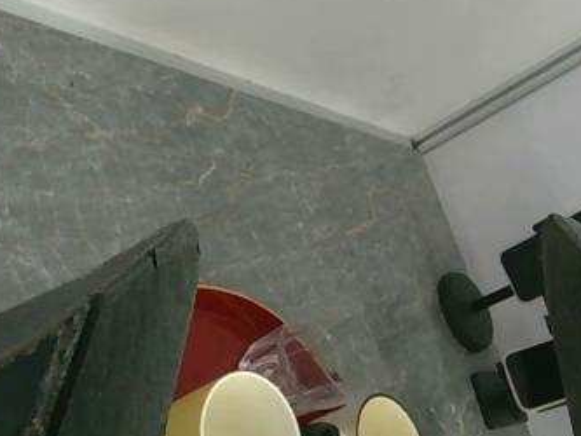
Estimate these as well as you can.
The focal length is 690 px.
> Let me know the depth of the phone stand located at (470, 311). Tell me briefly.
I'd say 36.2 in.
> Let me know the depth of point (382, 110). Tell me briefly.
I'd say 39.2 in.
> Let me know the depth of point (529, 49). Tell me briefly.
I'd say 37.3 in.
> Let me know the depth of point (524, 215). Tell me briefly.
I'd say 40.1 in.
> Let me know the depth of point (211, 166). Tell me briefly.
I'd say 26.6 in.
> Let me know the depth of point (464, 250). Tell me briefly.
I'd say 42.4 in.
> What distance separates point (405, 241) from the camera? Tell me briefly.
35.9 in or so.
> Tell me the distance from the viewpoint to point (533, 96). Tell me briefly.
Point (533, 96) sits about 40.1 in away.
